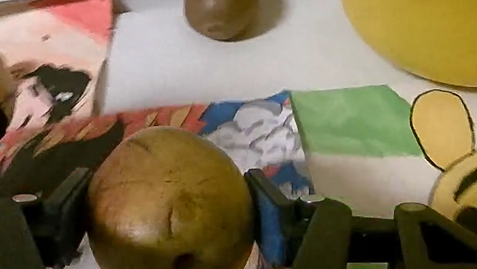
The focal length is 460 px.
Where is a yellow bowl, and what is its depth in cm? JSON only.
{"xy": [445, 25], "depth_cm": 20.9}
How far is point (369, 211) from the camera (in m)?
0.20
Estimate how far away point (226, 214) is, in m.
0.10
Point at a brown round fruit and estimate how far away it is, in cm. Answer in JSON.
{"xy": [168, 201], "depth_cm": 10.4}
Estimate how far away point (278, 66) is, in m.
0.31
